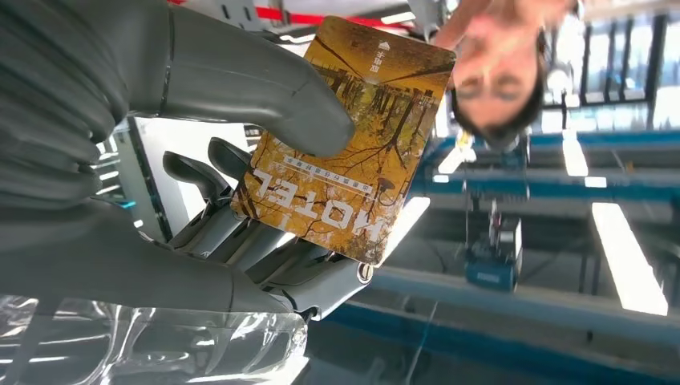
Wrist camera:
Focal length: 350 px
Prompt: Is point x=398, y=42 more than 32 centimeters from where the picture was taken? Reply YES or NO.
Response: NO

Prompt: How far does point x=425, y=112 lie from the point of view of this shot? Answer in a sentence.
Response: Its depth is about 12.7 centimeters.

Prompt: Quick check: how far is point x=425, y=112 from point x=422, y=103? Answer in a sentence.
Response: They're about 0.4 centimeters apart.

